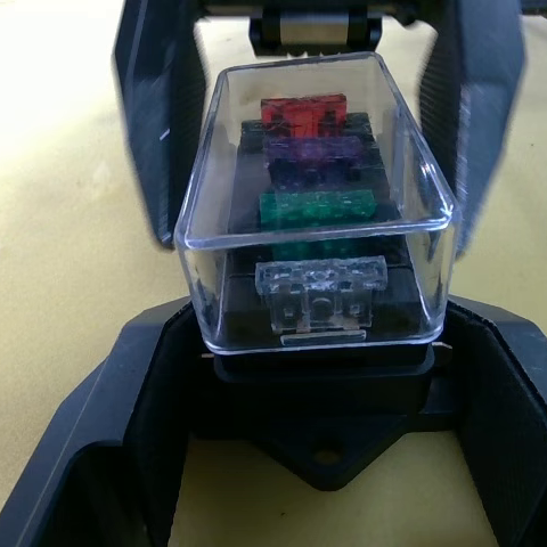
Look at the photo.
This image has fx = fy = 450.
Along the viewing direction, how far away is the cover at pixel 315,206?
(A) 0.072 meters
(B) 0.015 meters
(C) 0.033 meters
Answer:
A
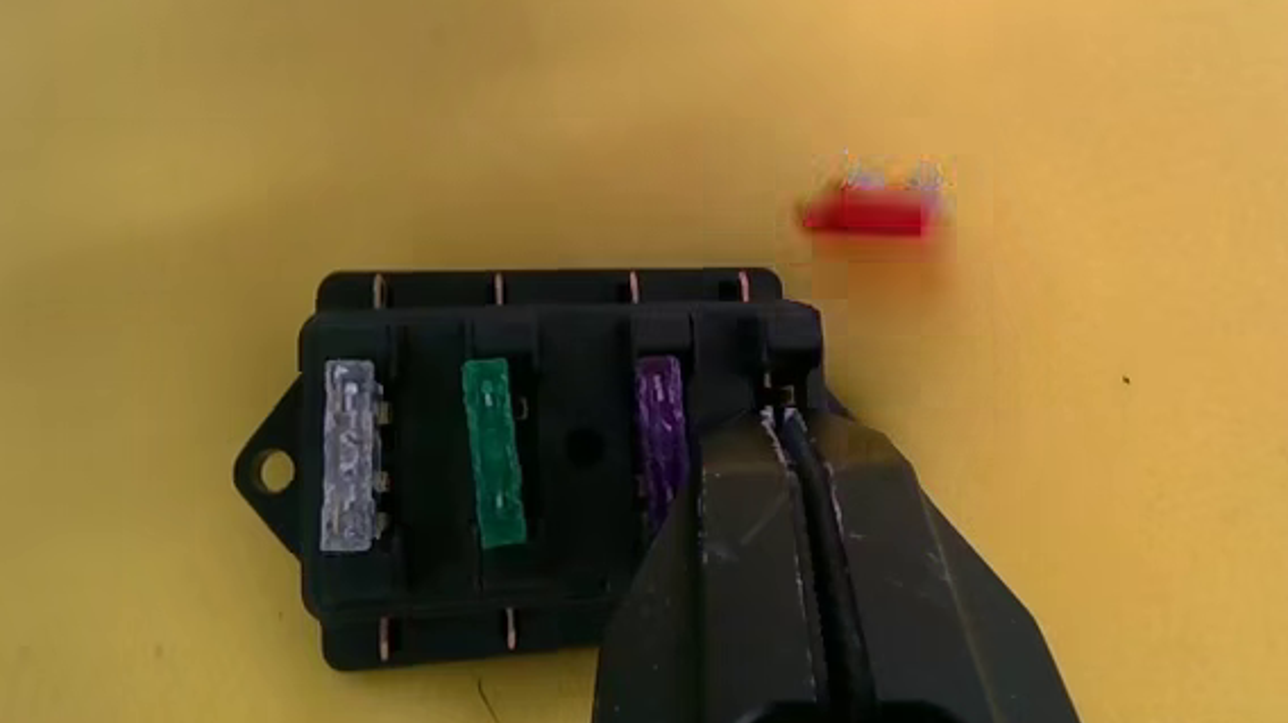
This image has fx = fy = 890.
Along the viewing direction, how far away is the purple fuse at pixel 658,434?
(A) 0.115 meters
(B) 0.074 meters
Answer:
A
